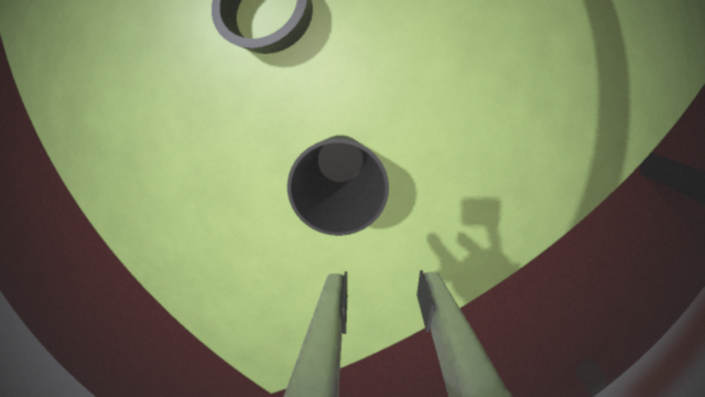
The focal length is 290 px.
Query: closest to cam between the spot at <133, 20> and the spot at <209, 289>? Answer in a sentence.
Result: Measured from the camera, the closer of the spot at <133, 20> and the spot at <209, 289> is the spot at <133, 20>.
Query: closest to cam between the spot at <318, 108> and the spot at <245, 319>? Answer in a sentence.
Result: Measured from the camera, the closer of the spot at <318, 108> and the spot at <245, 319> is the spot at <318, 108>.
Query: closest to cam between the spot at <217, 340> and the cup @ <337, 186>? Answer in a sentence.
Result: Measured from the camera, the closer of the spot at <217, 340> and the cup @ <337, 186> is the cup @ <337, 186>.
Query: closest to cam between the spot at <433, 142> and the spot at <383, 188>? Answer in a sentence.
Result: Measured from the camera, the closer of the spot at <433, 142> and the spot at <383, 188> is the spot at <383, 188>.
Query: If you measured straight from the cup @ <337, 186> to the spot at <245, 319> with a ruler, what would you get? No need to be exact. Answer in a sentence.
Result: The actual distance between the cup @ <337, 186> and the spot at <245, 319> is close to 10 inches.
